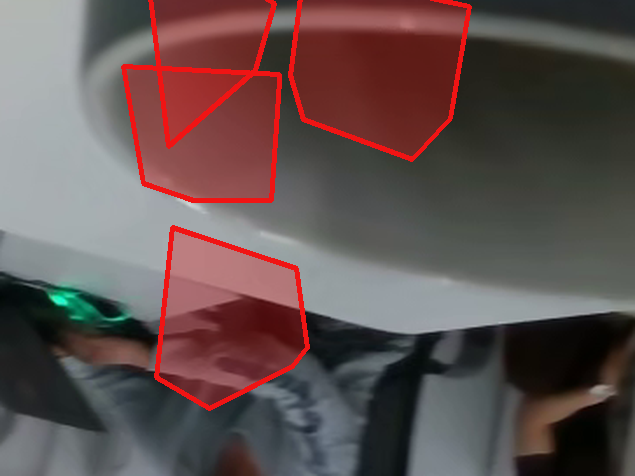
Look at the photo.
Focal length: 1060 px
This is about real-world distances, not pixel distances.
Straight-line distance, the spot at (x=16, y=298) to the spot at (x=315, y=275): 3.9 feet.
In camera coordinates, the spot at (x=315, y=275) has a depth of 2.0 feet.
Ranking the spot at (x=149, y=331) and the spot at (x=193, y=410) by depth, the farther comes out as the spot at (x=193, y=410).
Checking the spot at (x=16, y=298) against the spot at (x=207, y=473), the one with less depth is the spot at (x=16, y=298).
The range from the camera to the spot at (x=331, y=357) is 6.4 feet.
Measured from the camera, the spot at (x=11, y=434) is 10.0 feet away.
